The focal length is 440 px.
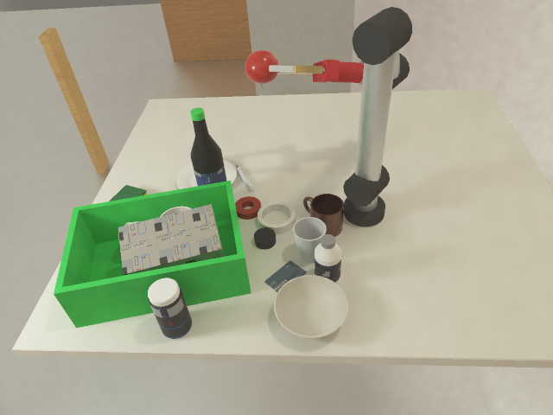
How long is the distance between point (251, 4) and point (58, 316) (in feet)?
6.732

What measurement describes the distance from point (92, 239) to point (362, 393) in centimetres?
106.8

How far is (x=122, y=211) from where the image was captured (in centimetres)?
106.7

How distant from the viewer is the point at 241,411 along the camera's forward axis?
154.1 cm

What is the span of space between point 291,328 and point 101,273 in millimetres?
482

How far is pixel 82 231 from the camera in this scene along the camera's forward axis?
1040 millimetres

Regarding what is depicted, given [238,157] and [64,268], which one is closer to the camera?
[64,268]

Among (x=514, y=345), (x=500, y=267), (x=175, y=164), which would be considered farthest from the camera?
(x=175, y=164)

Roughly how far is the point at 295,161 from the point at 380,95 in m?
0.482

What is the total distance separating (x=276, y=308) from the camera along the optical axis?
893 millimetres

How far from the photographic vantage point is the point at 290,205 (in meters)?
1.146

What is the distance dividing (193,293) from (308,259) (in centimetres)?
27.3

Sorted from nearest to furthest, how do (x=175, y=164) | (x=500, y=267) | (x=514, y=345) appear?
(x=514, y=345) < (x=500, y=267) < (x=175, y=164)

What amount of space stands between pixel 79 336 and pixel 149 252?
23.4cm

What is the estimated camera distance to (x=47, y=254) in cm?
217.2

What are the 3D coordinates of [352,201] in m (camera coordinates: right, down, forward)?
(0.188, -0.014, 1.075)

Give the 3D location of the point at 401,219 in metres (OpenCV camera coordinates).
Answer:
(0.318, 0.030, 1.115)

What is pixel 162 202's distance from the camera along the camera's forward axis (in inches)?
42.22

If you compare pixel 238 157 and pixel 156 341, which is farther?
pixel 238 157

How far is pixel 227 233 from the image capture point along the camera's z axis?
111.6 centimetres

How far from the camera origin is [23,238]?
7.449 feet

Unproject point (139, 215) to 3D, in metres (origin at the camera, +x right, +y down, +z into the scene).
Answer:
(-0.339, 0.020, 1.086)

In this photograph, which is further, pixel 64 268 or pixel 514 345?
pixel 64 268
